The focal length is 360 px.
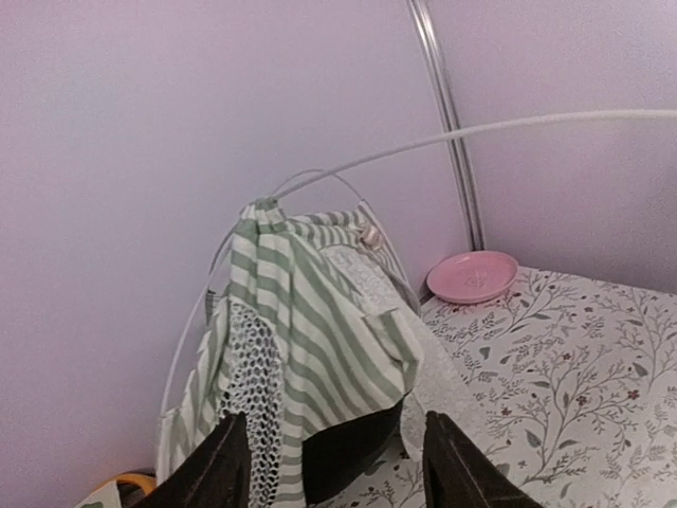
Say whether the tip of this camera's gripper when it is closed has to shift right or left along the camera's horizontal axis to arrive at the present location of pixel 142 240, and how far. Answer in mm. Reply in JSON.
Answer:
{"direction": "left", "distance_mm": 268}

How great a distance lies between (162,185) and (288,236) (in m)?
0.338

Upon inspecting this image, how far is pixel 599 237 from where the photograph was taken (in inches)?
22.95

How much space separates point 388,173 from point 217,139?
33.4cm

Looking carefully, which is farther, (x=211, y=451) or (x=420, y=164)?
(x=420, y=164)

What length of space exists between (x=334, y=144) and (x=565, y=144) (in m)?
0.439

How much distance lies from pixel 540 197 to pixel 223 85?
0.637 meters

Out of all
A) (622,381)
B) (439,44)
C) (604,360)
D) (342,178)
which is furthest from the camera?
(439,44)

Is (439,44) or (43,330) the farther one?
(439,44)

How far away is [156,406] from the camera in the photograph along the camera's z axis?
478 mm

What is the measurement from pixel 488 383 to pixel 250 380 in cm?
40.2

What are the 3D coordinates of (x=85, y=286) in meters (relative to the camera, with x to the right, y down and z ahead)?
(-0.342, 0.050, 0.411)

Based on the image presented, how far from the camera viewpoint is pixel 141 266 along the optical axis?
1.490 feet

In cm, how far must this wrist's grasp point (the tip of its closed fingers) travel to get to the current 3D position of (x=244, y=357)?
11.4

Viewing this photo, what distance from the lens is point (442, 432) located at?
0.081 m

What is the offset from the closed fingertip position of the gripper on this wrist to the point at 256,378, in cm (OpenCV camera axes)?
(-4.5, 2.2, 10.0)

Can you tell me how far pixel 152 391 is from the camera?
1.557ft

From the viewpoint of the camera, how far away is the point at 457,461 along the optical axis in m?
0.069

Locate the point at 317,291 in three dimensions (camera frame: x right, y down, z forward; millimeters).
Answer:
(-10, 25, 210)

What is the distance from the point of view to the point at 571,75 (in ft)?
1.622

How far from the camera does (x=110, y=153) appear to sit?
411 mm

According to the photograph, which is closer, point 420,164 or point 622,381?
point 622,381

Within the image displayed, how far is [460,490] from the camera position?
6.5cm

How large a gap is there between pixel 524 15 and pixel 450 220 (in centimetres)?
47.8

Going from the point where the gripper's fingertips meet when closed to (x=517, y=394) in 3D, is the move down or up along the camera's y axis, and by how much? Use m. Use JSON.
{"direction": "down", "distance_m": 0.147}

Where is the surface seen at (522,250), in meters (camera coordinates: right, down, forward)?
(0.432, 0.002, 0.761)

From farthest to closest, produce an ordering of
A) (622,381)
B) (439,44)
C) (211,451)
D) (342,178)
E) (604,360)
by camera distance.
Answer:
(439,44), (342,178), (604,360), (622,381), (211,451)
